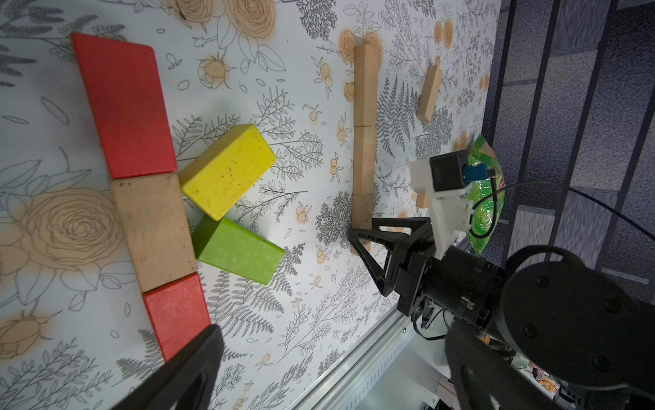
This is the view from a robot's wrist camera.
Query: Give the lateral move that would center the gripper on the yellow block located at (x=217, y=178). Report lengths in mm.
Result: left: 71
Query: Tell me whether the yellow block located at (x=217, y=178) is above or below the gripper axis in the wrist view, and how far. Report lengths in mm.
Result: up: 36
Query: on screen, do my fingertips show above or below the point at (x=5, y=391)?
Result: above
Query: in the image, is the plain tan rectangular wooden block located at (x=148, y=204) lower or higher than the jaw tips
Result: higher
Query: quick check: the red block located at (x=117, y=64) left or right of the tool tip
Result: left
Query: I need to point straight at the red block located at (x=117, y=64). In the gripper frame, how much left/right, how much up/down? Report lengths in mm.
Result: left: 98, then up: 94
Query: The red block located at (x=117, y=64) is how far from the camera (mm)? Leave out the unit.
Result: 105
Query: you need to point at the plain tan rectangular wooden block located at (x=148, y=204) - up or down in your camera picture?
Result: up
